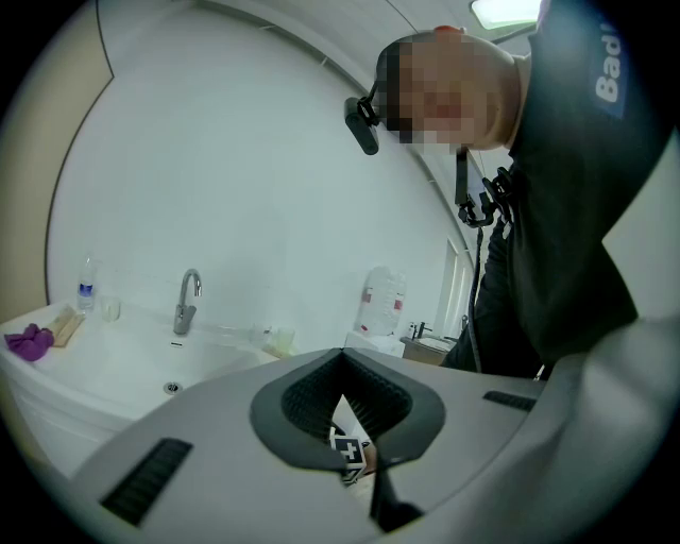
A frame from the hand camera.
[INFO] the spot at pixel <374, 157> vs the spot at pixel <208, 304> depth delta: 55 centimeters.
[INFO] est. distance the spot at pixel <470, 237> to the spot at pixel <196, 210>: 363 centimeters.
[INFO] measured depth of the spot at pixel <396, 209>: 128 centimeters.
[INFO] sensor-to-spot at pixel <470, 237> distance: 248 centimeters.
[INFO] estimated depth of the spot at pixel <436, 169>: 165 centimeters.
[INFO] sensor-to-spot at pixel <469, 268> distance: 289 centimeters.
